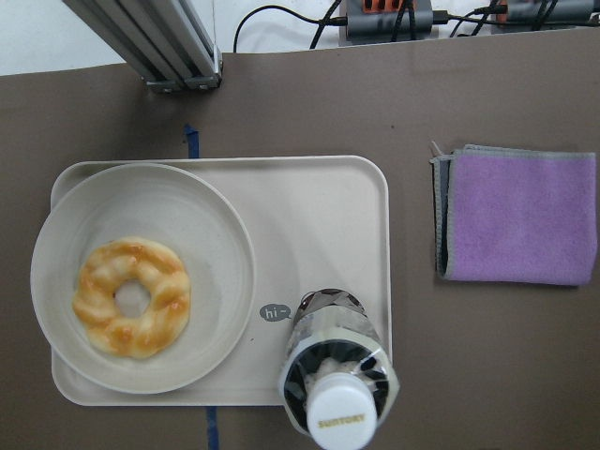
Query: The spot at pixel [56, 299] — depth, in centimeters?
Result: 38.8
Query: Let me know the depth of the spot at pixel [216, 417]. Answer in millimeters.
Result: 399
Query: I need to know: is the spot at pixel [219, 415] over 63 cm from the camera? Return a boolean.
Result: False
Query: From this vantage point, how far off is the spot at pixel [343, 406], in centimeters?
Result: 19.2
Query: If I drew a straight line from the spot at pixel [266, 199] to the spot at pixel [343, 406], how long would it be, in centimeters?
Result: 23.8
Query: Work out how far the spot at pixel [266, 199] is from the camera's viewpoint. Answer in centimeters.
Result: 40.0
